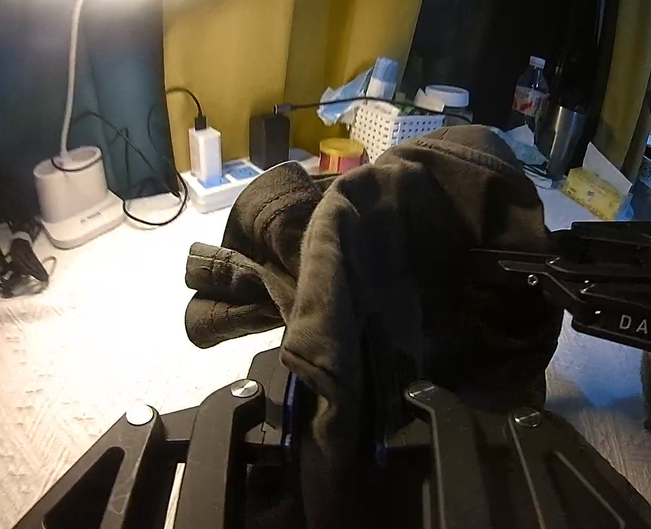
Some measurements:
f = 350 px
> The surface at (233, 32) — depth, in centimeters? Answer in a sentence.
The z-distance from the camera to the surface at (233, 32) is 31.2 cm.
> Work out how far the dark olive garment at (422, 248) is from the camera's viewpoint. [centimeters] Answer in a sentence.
The camera sees the dark olive garment at (422, 248) at a depth of 14.1 cm.
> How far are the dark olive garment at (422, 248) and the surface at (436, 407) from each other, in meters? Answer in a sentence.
Measured in 3D, the distance from the dark olive garment at (422, 248) to the surface at (436, 407) is 0.080 m.
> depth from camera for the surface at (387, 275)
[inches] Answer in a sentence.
The surface at (387, 275) is at a depth of 4.8 in.
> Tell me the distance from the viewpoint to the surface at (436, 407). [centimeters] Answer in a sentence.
The surface at (436, 407) has a depth from the camera of 7.4 cm.
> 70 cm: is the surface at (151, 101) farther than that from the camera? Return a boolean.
False
